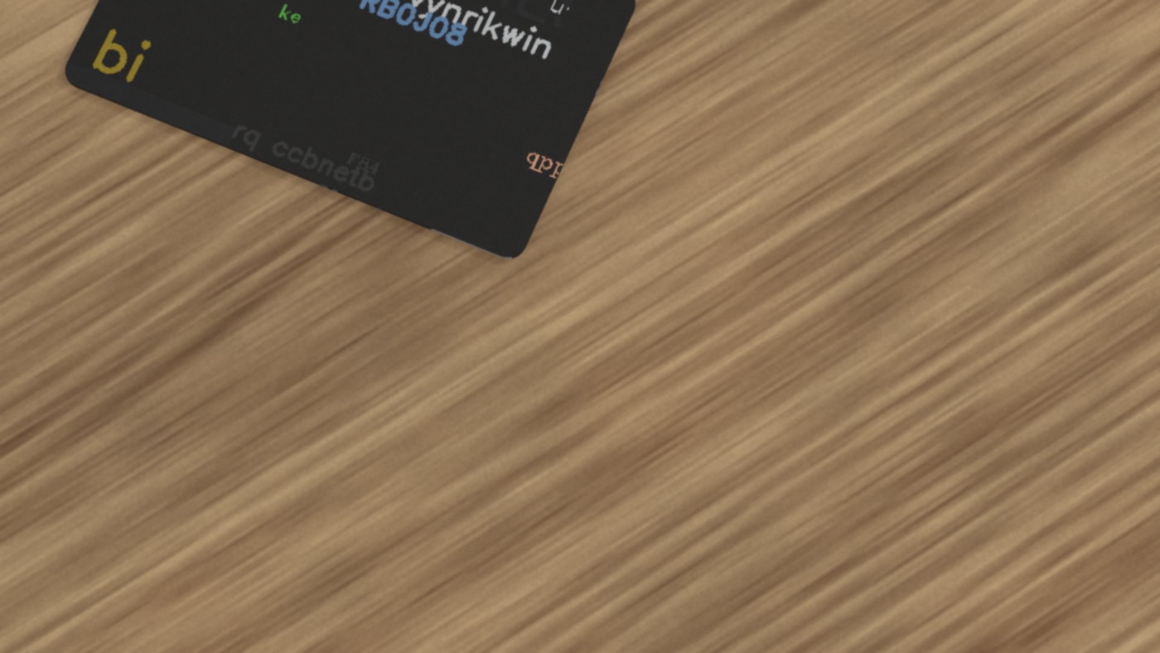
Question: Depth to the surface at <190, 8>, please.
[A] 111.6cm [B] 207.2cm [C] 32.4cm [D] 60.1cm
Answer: D

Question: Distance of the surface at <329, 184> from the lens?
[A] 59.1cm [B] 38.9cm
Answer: A

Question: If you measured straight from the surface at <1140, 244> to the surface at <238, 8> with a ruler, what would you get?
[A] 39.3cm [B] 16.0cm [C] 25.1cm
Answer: B

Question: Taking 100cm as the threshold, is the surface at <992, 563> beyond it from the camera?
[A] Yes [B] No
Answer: B

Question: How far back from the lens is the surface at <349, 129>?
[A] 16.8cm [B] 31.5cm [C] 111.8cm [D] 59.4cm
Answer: D

